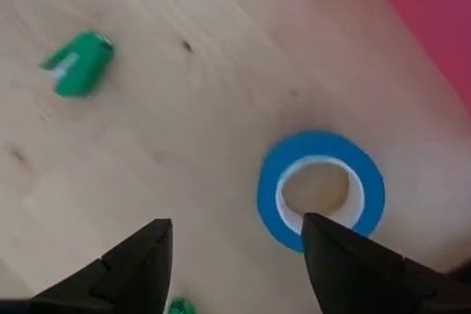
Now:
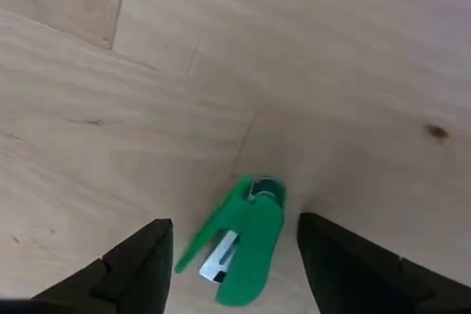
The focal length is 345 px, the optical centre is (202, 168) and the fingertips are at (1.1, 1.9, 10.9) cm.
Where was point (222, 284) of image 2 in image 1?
[61, 83]
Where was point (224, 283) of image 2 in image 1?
[62, 82]
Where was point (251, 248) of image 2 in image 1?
[80, 65]
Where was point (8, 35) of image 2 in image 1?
out of view
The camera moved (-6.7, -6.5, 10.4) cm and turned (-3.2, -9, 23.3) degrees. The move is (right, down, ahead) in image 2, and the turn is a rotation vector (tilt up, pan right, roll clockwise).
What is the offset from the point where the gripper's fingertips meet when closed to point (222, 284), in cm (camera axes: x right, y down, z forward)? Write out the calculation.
In image 1: (61, 83)
Lens distortion: small
Without the rotation = (61, 83) rotated by (3.2, 9, -23.3) degrees = (94, 118)
Disparity in y = 118 - 284 = -166 px
Pixels from centre = 118 - 168 = -50 px
Depth = (focal length * move down - pixels from centre * move ahead) / disparity = (345 * (-6.5) - (-50) * 10.4) / (-166) = (-2242.5 - (-520)) / (-166) = -1722.5 / (-166) = 10.4 cm
Right of the camera = (x - centre x) * depth / focal length = (222 - 202) * 10.4 / 345 = 0.6 cm
Down from the camera = (y - centre y) * depth / focal length = (284 - 168) * 10.4 / 345 = 3.5 cm
Offset = (right, down, depth) - fingertips = (0.6, 3.5, 10.4) - (1.1, 1.9, 10.9) = (-0.5, 1.6, -0.5) cm
If I closed now, would that point be between the fingertips? maybe
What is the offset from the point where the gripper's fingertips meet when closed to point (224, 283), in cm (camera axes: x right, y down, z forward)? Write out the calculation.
In image 1: (62, 82)
Lens distortion: small
Without the rotation = (62, 82) rotated by (3.2, 9, -23.3) degrees = (95, 117)
Disparity in y = 117 - 283 = -166 px
Pixels from centre = 117 - 168 = -51 px
Depth = (focal length * move down - pixels from centre * move ahead) / disparity = (345 * (-6.5) - (-51) * 10.4) / (-166) = (-2242.5 - (-530.4)) / (-166) = -1712.1 / (-166) = 10.3 cm
Right of the camera = (x - centre x) * depth / focal length = (224 - 202) * 10.3 / 345 = 0.7 cm
Down from the camera = (y - centre y) * depth / focal length = (283 - 168) * 10.3 / 345 = 3.4 cm
Offset = (right, down, depth) - fingertips = (0.7, 3.4, 10.3) - (1.1, 1.9, 10.9) = (-0.4, 1.5, -0.6) cm
If I closed now, would that point be between the fingertips? maybe
